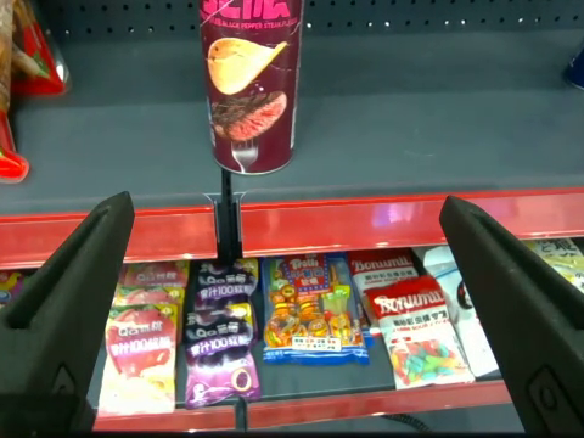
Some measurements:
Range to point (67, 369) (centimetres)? The depth is 7.6 cm.
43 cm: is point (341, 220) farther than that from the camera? No.
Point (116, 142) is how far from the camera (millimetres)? Close to 319 mm.
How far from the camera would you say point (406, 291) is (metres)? Approximately 0.717 m.
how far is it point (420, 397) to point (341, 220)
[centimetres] Roughly 49.0 cm.
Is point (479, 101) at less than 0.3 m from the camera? No.
